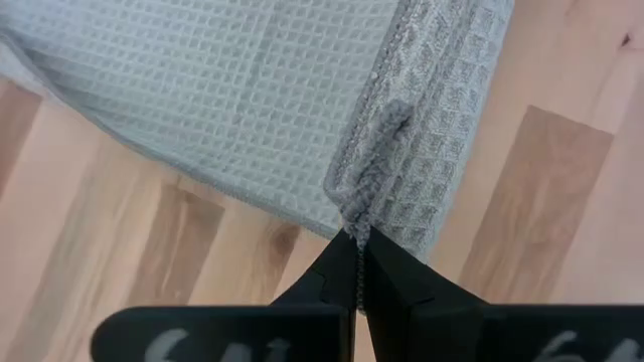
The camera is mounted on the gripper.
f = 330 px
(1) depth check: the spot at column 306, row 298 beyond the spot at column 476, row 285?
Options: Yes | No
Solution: No
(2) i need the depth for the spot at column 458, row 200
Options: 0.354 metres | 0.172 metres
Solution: 0.172 metres
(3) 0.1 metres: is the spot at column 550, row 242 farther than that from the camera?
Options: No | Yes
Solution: Yes
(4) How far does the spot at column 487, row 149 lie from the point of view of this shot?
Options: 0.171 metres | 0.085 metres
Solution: 0.171 metres
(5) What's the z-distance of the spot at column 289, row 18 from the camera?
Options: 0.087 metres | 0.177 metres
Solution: 0.177 metres
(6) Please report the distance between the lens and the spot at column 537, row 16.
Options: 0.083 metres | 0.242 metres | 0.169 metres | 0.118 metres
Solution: 0.169 metres
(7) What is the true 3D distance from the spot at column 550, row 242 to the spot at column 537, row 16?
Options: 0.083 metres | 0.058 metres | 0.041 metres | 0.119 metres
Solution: 0.119 metres
